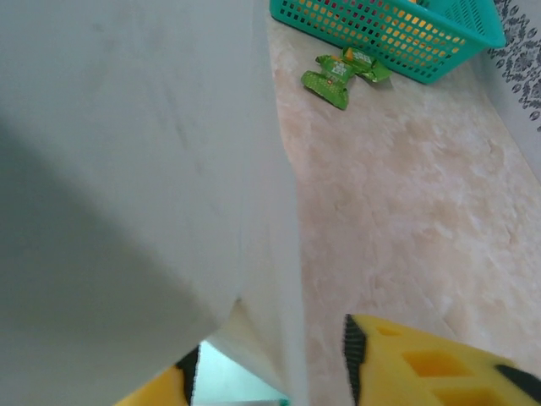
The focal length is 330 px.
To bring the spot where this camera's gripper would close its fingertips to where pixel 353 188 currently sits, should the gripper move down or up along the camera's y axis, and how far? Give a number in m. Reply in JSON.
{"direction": "up", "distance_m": 0.056}

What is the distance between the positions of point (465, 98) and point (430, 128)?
0.137 m

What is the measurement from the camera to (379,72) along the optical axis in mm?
475

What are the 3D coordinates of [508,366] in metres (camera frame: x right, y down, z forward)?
(0.046, 0.031, 0.063)

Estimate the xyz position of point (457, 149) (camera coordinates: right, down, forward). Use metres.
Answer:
(0.266, -0.081, 0.469)

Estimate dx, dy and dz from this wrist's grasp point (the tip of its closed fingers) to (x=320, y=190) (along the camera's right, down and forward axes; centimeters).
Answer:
(5.3, -5.2, 26.2)

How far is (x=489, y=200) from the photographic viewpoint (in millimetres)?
431

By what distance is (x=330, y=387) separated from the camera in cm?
25.8

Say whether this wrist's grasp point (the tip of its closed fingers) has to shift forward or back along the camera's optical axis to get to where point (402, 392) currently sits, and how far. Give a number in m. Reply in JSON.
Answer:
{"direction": "back", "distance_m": 0.037}

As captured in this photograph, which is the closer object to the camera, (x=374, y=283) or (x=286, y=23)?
(x=374, y=283)

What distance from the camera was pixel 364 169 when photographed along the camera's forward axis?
39.1 cm

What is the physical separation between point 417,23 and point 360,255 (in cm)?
32.6

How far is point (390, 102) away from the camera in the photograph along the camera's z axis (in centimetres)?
47.5

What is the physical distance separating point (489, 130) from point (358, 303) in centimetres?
40.2

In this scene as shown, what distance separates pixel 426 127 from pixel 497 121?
169mm

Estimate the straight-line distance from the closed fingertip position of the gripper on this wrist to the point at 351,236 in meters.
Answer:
0.257

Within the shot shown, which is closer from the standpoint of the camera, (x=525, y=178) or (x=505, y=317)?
(x=505, y=317)

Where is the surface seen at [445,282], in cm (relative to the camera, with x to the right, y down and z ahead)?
(18.2, 7.9, 34.3)

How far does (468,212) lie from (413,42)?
9.78 inches

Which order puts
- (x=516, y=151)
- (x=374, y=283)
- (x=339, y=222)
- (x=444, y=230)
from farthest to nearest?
1. (x=516, y=151)
2. (x=444, y=230)
3. (x=339, y=222)
4. (x=374, y=283)

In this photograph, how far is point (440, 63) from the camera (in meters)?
0.487

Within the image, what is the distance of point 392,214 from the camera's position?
36.9 centimetres

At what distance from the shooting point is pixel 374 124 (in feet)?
1.443

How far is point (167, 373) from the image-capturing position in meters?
0.071

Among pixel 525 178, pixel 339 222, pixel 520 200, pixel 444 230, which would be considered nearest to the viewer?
pixel 339 222

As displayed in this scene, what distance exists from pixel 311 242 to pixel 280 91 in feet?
0.669

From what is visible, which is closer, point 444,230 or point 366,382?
point 366,382
